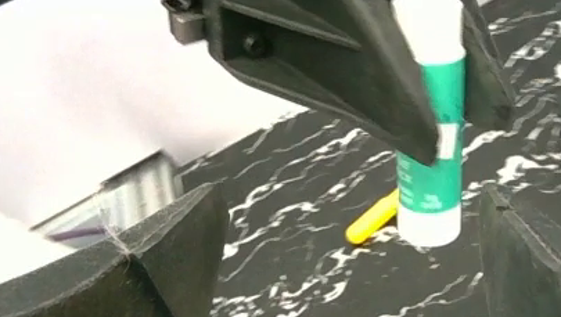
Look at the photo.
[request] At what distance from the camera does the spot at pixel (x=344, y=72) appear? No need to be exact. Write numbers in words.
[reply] seven inches
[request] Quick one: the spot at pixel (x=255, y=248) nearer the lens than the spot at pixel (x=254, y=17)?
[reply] nope
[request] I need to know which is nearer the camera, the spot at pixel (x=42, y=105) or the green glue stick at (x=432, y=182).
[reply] the green glue stick at (x=432, y=182)
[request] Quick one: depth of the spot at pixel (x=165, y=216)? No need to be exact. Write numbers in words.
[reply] five inches
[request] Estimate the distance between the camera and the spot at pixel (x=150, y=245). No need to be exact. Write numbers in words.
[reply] four inches
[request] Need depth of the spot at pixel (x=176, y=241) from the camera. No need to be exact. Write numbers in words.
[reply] five inches
